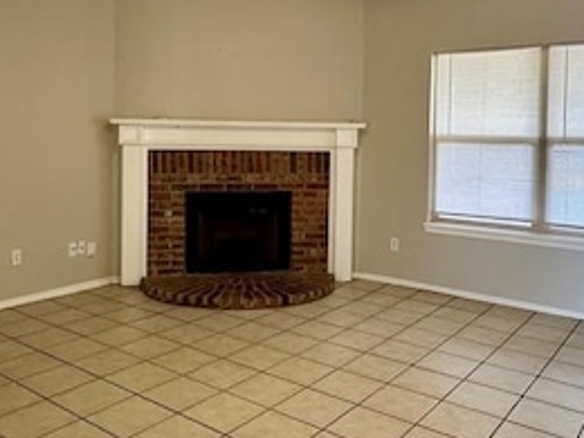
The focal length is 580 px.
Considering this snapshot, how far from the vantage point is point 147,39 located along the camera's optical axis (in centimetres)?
474

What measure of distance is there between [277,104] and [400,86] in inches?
42.5

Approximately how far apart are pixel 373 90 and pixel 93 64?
2399 millimetres

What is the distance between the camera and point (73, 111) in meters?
4.53

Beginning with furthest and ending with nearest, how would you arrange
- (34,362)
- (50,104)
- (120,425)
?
1. (50,104)
2. (34,362)
3. (120,425)

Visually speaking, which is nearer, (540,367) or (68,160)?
(540,367)

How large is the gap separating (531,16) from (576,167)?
3.78 feet

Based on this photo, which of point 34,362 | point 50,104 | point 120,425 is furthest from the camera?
point 50,104

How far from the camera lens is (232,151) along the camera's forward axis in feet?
16.0

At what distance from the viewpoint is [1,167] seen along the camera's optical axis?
413 centimetres

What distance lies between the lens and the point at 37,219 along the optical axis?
14.5 ft

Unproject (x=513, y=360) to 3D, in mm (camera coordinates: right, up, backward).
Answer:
(1293, -793, -3496)

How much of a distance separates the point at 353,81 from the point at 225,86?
45.0 inches

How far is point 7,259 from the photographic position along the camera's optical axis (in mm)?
4270

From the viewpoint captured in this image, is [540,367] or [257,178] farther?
[257,178]

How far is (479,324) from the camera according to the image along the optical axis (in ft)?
13.5

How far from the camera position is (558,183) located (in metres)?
4.27

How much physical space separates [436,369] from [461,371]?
0.13 meters

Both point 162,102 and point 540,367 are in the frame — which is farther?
point 162,102

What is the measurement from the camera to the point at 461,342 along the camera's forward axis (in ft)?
12.4

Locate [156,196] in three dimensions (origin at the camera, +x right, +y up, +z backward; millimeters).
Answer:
(-1147, 227, -4865)

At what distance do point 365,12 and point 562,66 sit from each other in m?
1.71

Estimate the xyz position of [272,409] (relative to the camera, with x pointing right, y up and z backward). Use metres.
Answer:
(-0.09, -0.88, -2.86)
